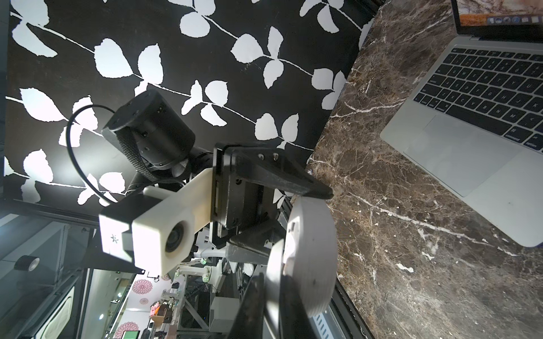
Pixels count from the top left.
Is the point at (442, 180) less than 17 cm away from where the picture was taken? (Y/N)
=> N
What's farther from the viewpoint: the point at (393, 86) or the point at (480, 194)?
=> the point at (393, 86)
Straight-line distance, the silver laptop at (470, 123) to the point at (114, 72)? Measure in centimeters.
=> 83.0 cm
